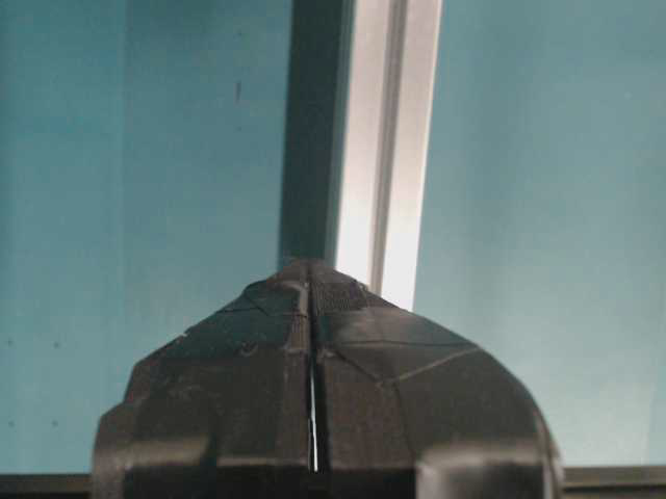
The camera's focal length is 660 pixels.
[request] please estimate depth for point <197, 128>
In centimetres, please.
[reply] 29.2
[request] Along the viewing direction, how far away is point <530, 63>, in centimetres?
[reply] 29.0
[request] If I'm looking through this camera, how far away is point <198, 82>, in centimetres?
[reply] 28.8
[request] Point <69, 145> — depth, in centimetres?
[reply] 29.0
